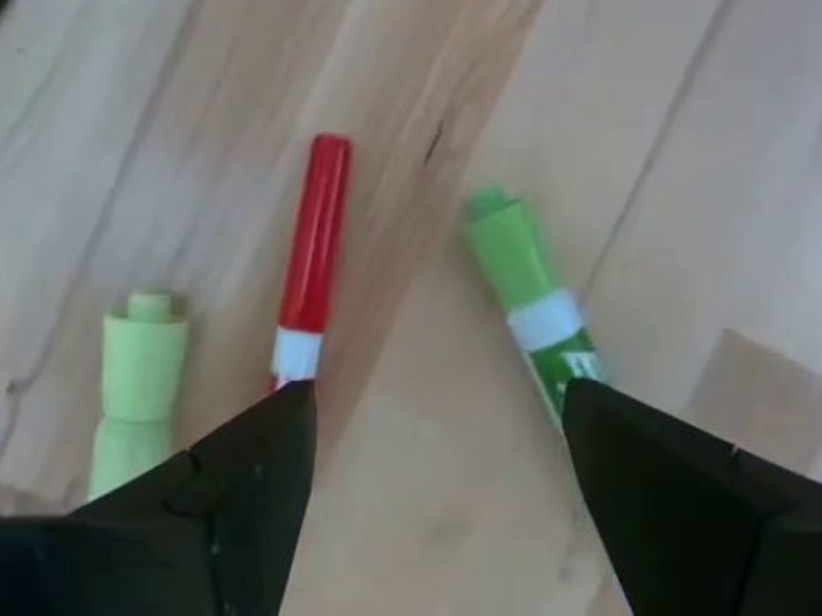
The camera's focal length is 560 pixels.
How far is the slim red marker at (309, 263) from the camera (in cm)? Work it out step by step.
Real size: about 1.1 cm
Endpoints: (289, 260), (333, 267)
Size in pixels = sqrt((333 - 289)^2 + (267 - 260)^2) = 45 px
Depth = focal length * real size / size in pixels = 560 * 1.1 / 45 = 13.7 cm
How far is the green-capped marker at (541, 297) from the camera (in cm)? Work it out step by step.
Real size: about 1.5 cm
Endpoints: (507, 314), (563, 287)
Size in pixels = sqrt((563 - 507)^2 + (314 - 287)^2) = 62 px
Depth = focal length * real size / size in pixels = 560 * 1.5 / 62 = 13.5 cm
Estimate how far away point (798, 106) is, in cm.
15.3
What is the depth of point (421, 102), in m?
0.141
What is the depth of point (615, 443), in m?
0.087
